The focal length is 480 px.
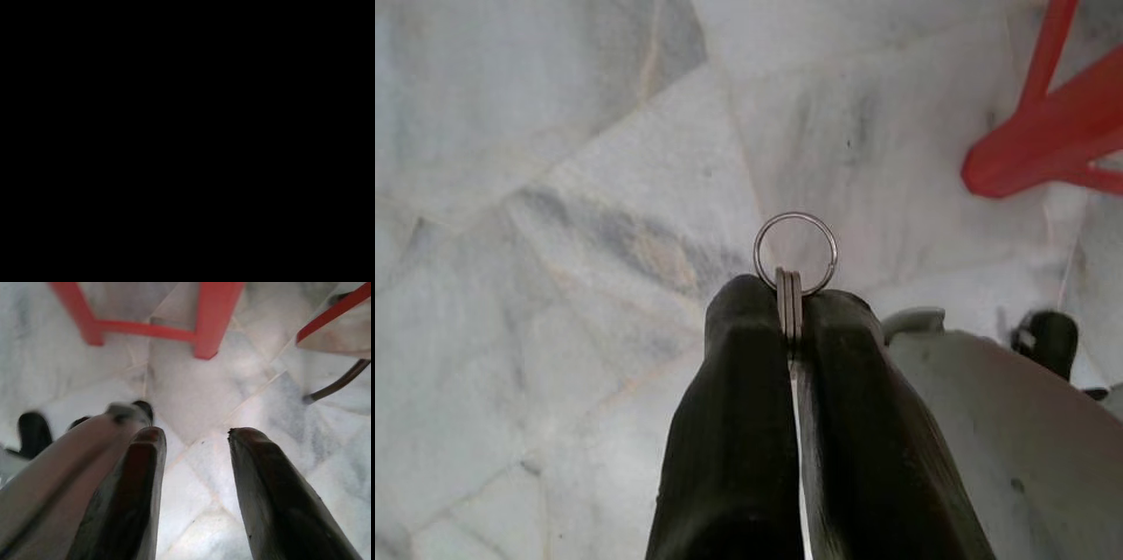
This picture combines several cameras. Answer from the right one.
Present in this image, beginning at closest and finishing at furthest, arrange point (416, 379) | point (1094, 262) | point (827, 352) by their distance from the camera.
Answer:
point (827, 352) < point (1094, 262) < point (416, 379)

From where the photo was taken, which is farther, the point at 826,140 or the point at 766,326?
the point at 826,140

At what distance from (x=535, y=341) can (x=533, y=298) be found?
0.061 meters

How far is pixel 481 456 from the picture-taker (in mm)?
698

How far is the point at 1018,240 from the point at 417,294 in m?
0.855

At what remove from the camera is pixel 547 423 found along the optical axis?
0.688 metres

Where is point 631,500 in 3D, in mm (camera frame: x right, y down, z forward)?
(-171, 313, 682)

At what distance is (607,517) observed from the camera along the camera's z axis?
2.250 feet

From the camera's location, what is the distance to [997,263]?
2.085 feet

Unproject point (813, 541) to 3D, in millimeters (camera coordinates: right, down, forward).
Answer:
(9, 36, 67)

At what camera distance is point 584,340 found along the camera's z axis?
67.9 centimetres

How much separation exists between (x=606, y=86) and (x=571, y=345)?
372 mm

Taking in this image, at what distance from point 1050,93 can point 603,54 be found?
0.565 meters

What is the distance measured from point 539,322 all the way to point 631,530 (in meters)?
0.326

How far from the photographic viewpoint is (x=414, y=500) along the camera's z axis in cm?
70.7

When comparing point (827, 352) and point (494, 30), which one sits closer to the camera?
point (827, 352)

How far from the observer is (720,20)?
0.659 meters

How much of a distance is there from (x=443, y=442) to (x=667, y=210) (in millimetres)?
478

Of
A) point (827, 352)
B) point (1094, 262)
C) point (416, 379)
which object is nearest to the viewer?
point (827, 352)

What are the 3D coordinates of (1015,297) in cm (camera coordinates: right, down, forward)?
(35.2, 2.1, 63.5)

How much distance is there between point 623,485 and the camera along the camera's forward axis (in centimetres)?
68.2

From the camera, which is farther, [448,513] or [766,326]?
[448,513]

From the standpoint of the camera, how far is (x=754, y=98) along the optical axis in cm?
65.6
